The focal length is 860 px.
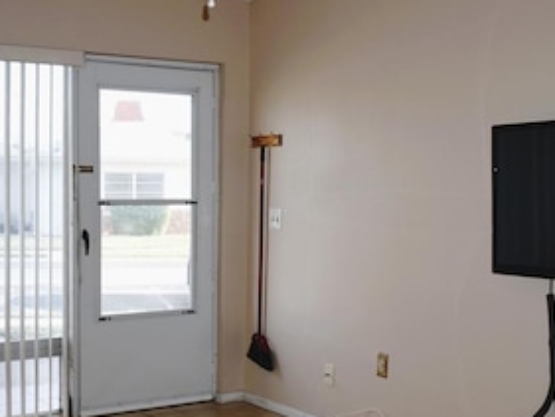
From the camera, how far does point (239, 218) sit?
5.48m

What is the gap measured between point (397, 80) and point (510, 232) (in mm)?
1071

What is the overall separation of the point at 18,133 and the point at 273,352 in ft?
6.60

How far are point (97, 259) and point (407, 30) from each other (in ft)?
7.07

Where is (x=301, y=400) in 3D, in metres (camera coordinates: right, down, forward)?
(0.13, 1.12, 5.06)

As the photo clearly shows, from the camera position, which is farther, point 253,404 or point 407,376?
point 253,404

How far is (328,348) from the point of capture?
4836 millimetres

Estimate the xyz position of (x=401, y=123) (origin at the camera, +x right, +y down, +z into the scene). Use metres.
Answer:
(0.61, -0.42, 4.38)

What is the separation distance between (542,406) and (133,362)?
2.44 m

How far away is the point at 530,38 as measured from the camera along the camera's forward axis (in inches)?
149

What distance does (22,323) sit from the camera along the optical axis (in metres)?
4.68

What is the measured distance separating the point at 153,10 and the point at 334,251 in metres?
1.79

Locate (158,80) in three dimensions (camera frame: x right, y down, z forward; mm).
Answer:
(-721, -777, 5207)

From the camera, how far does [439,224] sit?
13.6 feet

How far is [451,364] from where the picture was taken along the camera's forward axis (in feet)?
13.4

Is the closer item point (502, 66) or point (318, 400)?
point (502, 66)

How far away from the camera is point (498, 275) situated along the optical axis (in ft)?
12.7

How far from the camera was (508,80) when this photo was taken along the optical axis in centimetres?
385

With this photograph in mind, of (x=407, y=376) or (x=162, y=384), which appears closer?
(x=407, y=376)

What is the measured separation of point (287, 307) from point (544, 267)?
194cm

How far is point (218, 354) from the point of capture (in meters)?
5.45
